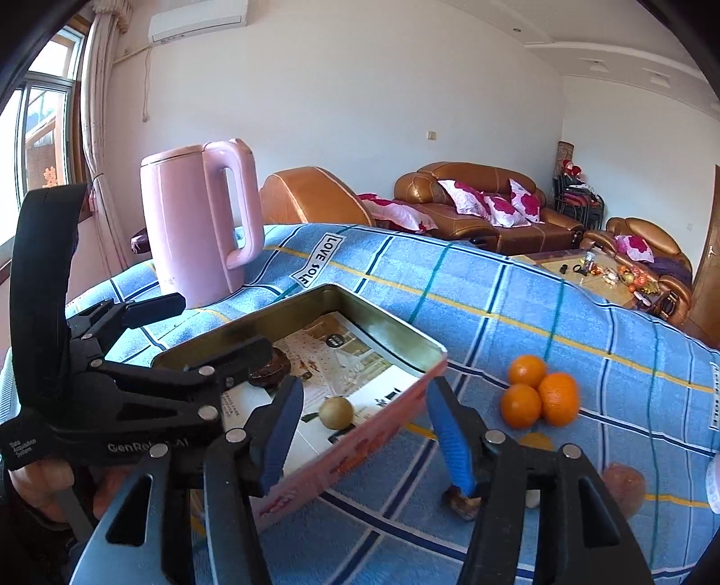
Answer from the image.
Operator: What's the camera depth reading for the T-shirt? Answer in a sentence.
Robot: I'd need a view that shows the T-shirt, and this one doesn't.
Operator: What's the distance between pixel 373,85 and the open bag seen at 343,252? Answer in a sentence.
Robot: I can't see the open bag here.
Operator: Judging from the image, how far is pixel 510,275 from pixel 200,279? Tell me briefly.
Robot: About 389 mm, straight-line.
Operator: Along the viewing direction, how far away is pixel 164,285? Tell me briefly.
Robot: Around 313 mm.
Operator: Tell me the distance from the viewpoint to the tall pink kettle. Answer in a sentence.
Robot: The camera is 293 mm from the tall pink kettle.
